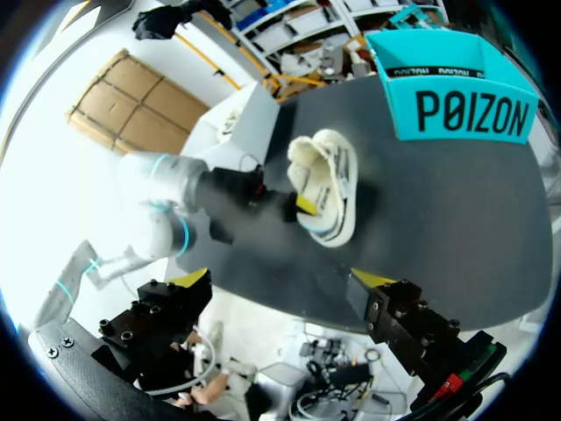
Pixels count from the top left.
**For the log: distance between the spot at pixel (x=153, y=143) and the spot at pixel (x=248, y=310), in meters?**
Best guess: 1.466 meters.

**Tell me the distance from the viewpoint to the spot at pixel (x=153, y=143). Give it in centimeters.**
Estimated at 113.4 centimeters.

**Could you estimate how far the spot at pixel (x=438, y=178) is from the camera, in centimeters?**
Its depth is about 24.8 centimeters.

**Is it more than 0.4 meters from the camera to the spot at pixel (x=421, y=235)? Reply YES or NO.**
NO

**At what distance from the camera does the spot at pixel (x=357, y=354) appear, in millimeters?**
Somewhere near 659 millimeters.

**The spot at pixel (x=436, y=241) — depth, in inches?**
I'd say 8.7 inches.

